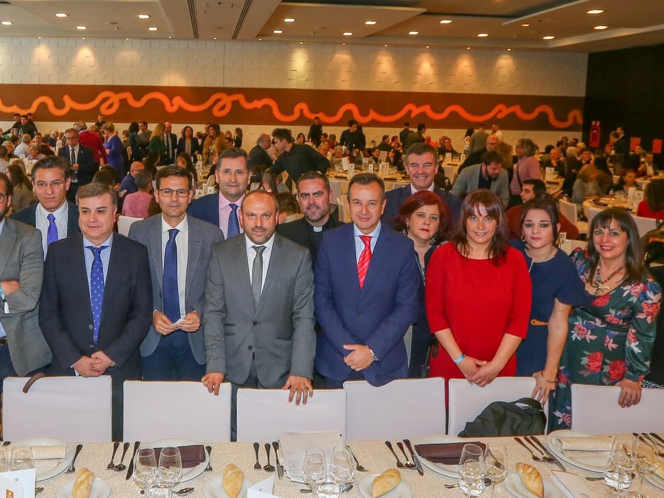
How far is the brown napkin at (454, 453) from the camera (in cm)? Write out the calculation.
Opposite edges: (415, 451), (485, 449)
Real size ~ 28.0 cm
Apparent size = sqrt((485 - 415)**2 + (451 - 449)**2) = 70 px
Focal length ~ 690 px
Depth = focal length * real size / apparent size = 690 * 28.0 / 70 = 276.0 cm
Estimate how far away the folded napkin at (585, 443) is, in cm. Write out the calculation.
Opposite edges: (557, 443), (613, 441)
Real size ~ 23.1 cm
Apparent size = sqrt((613 - 557)**2 + (443 - 441)**2) = 56 px
Depth = focal length * real size / apparent size = 690 * 23.1 / 56 = 284.6 cm
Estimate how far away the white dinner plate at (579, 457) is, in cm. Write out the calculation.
Opposite edges: (546, 444), (610, 454)
Real size ~ 25.9 cm
Apparent size = sqrt((610 - 546)**2 + (454 - 444)**2) = 65 px
Depth = focal length * real size / apparent size = 690 * 25.9 / 65 = 274.9 cm
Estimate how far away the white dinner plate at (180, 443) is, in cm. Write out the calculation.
Opposite edges: (155, 440), (198, 476)
Real size ~ 21.5 cm
Apparent size = sqrt((198 - 155)**2 + (476 - 440)**2) = 56 px
Depth = focal length * real size / apparent size = 690 * 21.5 / 56 = 264.9 cm
